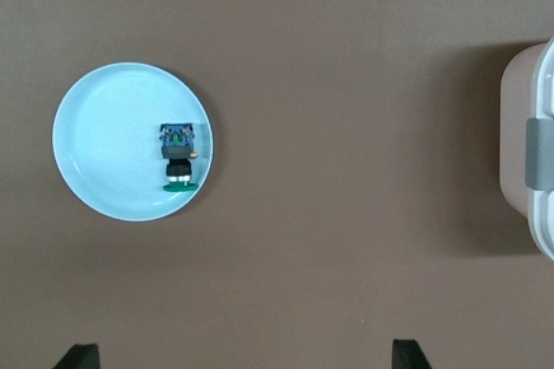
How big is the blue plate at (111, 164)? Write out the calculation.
True size ≈ 18.7 cm
Edge pixels: (52, 141), (213, 141)
Size in pixels = 213 - 52 = 161 px
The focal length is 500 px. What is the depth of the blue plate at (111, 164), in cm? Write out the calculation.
Distance from the camera = focal length · true size / size in pixels = 500 · 18.7 / 161 = 58.1 cm
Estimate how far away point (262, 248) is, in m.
0.610
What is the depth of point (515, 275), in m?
0.616
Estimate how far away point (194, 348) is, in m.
0.635
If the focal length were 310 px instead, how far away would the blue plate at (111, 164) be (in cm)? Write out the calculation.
Distance from the camera = focal length · true size / size in pixels = 310 · 18.7 / 161 = 36.0 cm
